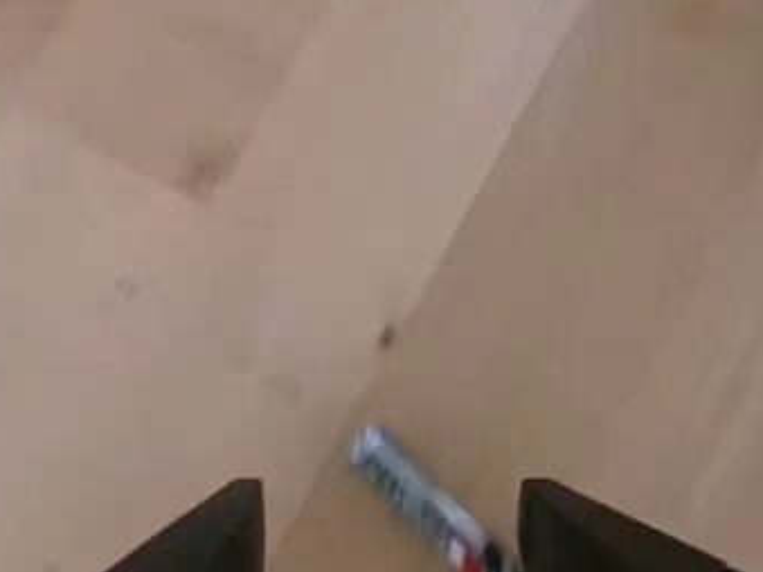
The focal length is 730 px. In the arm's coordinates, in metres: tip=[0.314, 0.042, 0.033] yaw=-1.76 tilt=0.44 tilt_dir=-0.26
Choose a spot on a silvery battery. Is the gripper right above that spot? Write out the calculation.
Silvery battery: at (428, 514)
Where the gripper would land: (379, 500)
Offset right in the picture ≈ 0.011 m
Offset up in the picture ≈ -0.003 m
Picture right, in the arm's axes = (cos(yaw), sin(yaw)) = (cos(-1.76), sin(-1.76)) = (-0.188, -0.982)
Picture up, in the arm's axes = (-sin(yaw), cos(yaw)) = (0.982, -0.188)
Move = offset right * picture right + offset up * picture up = 0.011 * (-0.188, -0.982) + (-0.003) * (0.982, -0.188) = (-0.005, -0.010) m
Target = tip + move = (0.314, 0.042) + (-0.005, -0.010) = (0.309, 0.032) m
Length of the move = sqrt((-0.005)^2 + (-0.010)^2) = 0.011 m
Lined up (within 0.02 m)? 0.011 < 0.02, so yes
